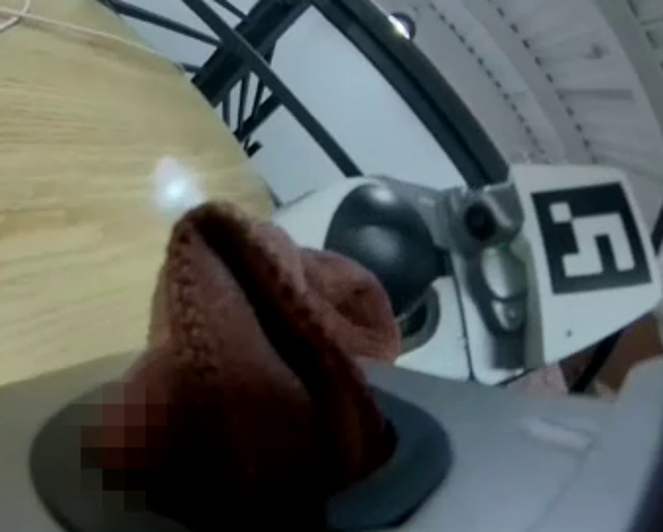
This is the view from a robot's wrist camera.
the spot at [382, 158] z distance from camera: 3.7 m
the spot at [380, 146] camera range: 3.6 m
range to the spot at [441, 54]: 3.4 m
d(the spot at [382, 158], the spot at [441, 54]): 1.6 m
